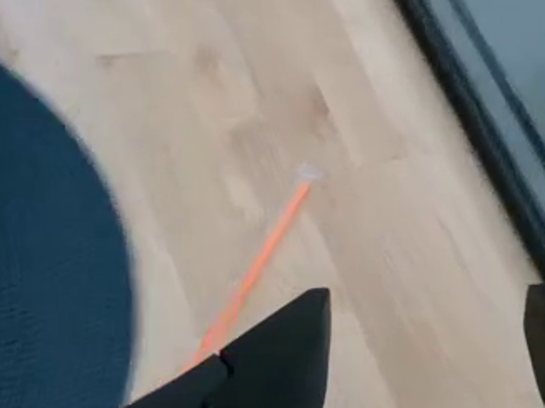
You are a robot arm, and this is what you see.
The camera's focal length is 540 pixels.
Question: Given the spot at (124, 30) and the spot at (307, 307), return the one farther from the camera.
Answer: The spot at (124, 30).

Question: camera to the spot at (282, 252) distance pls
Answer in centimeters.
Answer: 34.2 centimeters.

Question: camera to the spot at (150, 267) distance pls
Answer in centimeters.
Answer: 31.7 centimeters.

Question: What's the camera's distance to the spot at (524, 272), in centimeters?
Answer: 38.4 centimeters.

